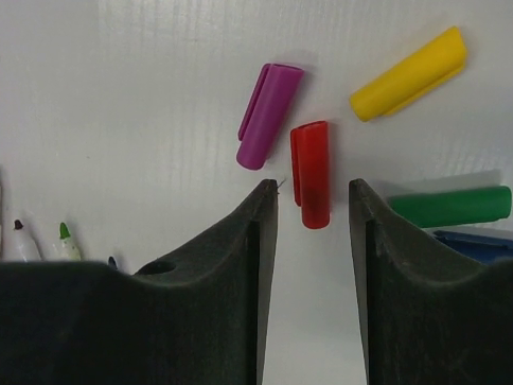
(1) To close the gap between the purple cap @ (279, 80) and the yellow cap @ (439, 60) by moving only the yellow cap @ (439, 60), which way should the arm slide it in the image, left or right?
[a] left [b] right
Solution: a
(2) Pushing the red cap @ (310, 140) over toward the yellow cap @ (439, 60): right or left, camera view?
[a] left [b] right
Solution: b
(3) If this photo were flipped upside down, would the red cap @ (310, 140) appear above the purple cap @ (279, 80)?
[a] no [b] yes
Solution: b
